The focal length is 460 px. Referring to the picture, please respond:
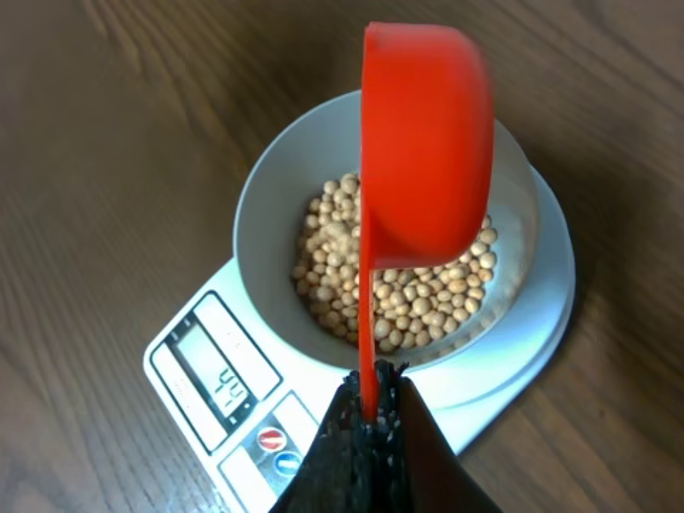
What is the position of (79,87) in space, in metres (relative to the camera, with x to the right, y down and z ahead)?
(-0.212, -0.137, 0.380)

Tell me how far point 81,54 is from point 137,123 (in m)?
0.105

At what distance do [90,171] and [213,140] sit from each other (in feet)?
0.326

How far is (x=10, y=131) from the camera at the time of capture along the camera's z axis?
15.13 inches

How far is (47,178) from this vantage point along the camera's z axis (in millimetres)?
355

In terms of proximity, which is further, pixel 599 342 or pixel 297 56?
pixel 297 56

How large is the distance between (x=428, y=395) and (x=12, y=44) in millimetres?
472

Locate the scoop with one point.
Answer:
(426, 143)

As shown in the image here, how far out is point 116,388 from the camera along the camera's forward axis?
0.282m

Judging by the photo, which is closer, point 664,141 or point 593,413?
point 593,413

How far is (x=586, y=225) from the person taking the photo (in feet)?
0.782

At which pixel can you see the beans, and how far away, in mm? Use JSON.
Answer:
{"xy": [338, 271], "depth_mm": 211}

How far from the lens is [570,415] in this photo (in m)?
0.212

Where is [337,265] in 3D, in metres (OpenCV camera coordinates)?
(-0.002, 0.004, 0.212)

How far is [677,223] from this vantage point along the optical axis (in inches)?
8.92

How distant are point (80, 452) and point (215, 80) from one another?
0.260 m

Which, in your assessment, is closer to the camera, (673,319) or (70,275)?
(673,319)

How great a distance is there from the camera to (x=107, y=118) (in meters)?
0.360

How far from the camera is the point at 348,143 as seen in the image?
21.8cm
